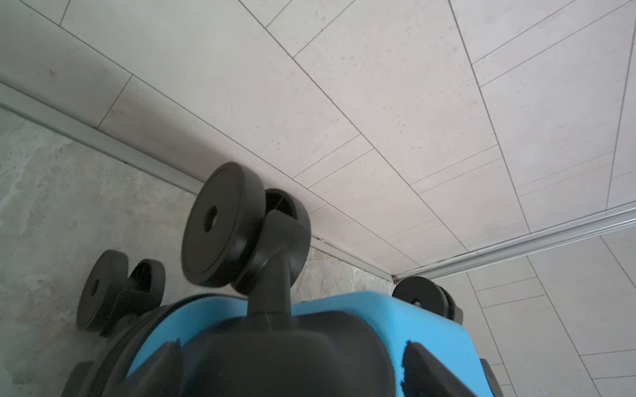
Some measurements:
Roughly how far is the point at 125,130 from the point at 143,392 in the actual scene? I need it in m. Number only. 0.318
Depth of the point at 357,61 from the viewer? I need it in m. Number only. 0.289
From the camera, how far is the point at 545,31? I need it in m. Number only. 0.290
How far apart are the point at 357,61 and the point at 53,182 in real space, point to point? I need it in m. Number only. 0.303
